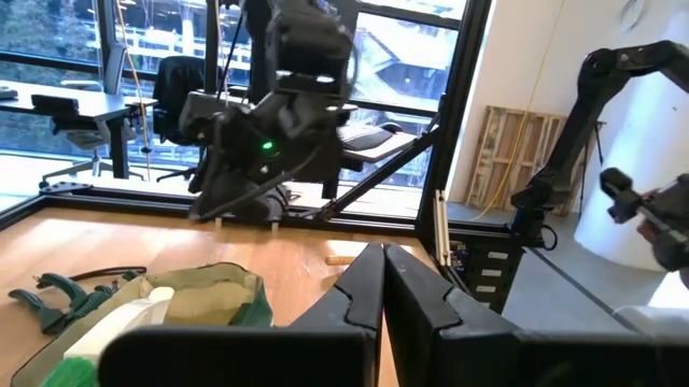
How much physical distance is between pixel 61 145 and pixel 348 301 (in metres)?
3.697

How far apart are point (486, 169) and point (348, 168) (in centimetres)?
274.7

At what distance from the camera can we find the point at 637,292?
2446 mm

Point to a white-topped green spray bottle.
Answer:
(113, 332)

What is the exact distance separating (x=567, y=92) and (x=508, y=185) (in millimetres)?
990

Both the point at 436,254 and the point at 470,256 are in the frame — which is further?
the point at 470,256

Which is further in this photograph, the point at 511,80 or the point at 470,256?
the point at 511,80

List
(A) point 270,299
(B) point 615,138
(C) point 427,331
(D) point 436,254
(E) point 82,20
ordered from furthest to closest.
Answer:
1. (B) point 615,138
2. (E) point 82,20
3. (D) point 436,254
4. (A) point 270,299
5. (C) point 427,331

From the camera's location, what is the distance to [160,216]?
669 millimetres

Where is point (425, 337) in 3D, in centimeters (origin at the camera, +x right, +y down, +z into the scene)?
(1.4, 2.5, 6.3)

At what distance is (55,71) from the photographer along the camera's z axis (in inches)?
112.26

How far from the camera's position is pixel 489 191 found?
3.547 m

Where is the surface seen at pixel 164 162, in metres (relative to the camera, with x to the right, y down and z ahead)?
(-1.497, -0.280, 2.826)

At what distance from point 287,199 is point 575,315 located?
2.117 metres

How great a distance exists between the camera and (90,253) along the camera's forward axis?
52.5 cm

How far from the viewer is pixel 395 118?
3.478 m

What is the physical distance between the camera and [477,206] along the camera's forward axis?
359.2 centimetres

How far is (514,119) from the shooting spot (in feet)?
10.819
